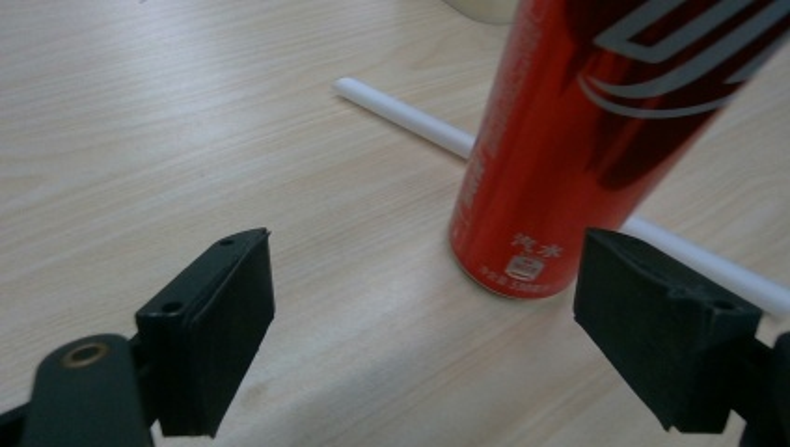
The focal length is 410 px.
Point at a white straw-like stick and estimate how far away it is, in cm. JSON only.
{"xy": [742, 282], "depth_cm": 17.0}
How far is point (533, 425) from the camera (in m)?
0.133
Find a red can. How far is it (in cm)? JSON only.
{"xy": [621, 73], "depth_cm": 8.5}
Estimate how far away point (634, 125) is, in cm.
9.2
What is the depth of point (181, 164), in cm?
19.1
